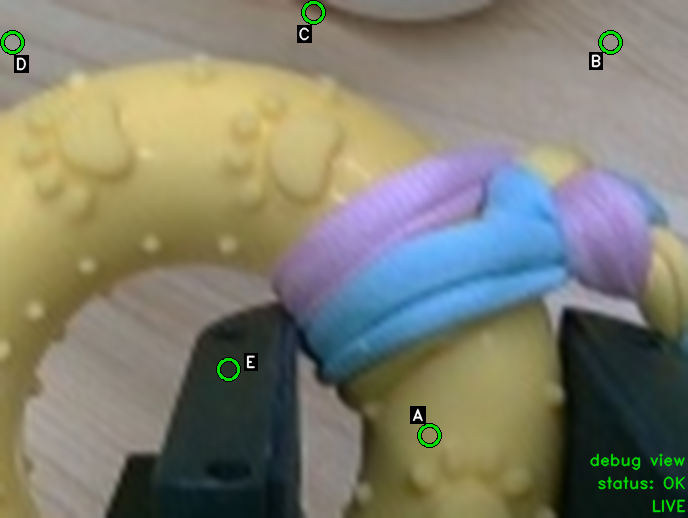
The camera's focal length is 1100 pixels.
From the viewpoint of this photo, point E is 0.09 meters away.
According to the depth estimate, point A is 0.09 meters from the camera.
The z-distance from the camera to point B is 0.20 meters.
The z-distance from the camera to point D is 0.20 meters.
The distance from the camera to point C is 0.20 meters.
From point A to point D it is 0.14 meters.
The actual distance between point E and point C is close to 0.13 meters.
